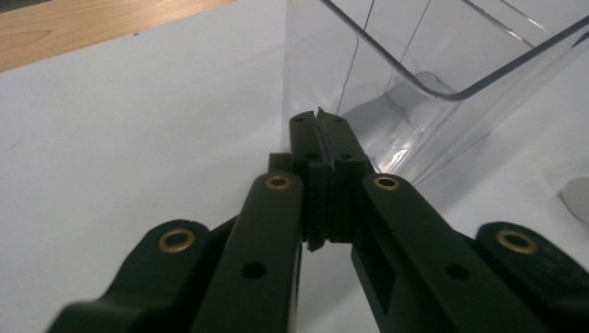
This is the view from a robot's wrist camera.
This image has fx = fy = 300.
Query: Where along the depth axis is the spot at 213,20, counting from the camera?
Result: about 221 mm
Query: Which of the spot at 211,210 and the spot at 18,46 is the camera farther from?
Result: the spot at 18,46
Query: Going by depth from the camera, is the spot at 82,70 the nearer one relative to the spot at 259,254? Write 1 for yes and 0 for no.
Result: 0
Query: What's the depth to the spot at 131,18?
Result: about 243 mm
